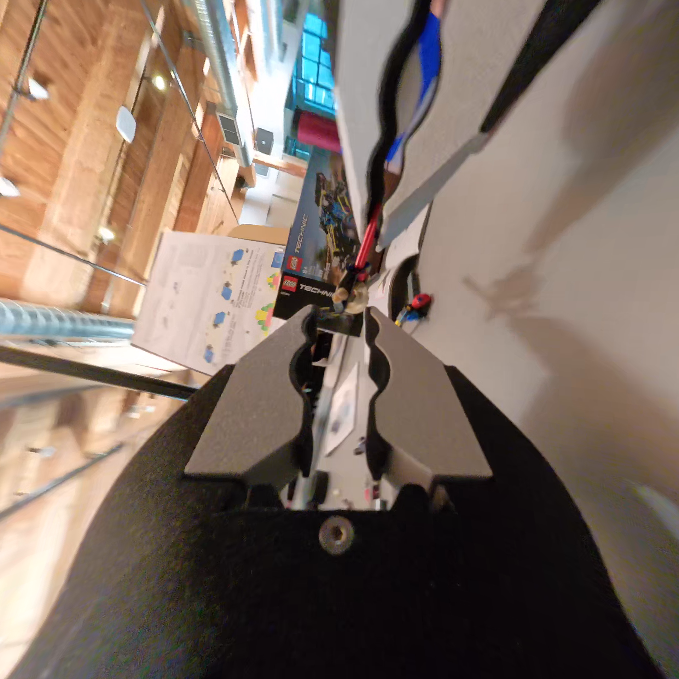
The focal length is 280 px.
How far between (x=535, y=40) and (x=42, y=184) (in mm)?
4126

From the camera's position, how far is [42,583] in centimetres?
377.1

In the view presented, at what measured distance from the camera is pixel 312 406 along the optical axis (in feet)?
5.724

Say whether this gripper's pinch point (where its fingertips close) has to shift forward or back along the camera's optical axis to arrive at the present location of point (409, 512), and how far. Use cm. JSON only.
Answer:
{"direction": "back", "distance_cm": 9.7}

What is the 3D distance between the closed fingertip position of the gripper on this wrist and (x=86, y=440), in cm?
539.2

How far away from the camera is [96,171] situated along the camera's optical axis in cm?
289.7

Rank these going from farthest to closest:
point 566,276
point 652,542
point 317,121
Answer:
point 317,121 > point 566,276 > point 652,542

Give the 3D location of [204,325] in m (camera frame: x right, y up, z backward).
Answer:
(-0.279, 0.030, -0.587)

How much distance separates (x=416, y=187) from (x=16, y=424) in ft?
14.072

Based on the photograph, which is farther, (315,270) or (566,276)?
(315,270)

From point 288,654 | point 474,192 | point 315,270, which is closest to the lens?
point 288,654

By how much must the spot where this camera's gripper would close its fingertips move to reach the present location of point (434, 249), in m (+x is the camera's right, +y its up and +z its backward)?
(0.084, 0.066, -0.100)

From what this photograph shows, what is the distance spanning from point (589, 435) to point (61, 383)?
3.734 m

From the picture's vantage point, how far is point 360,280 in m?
0.151

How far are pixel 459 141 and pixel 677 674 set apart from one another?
0.153 metres

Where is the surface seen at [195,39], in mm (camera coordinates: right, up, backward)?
(-2126, 4432, -4203)

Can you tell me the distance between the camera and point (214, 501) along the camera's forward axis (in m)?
0.058

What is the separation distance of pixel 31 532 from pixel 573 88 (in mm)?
6004

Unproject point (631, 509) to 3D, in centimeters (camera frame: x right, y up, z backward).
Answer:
(8.1, -4.7, -7.9)

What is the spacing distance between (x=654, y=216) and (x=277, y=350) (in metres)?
0.130

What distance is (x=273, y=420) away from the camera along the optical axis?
0.076 meters

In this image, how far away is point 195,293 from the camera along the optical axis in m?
0.609

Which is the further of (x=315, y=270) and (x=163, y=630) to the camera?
(x=315, y=270)

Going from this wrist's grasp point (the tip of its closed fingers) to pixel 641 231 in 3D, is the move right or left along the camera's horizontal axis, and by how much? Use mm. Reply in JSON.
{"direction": "right", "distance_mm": 98}

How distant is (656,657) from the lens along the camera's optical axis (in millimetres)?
68

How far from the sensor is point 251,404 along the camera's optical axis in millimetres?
81

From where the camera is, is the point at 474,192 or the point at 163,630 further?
the point at 474,192
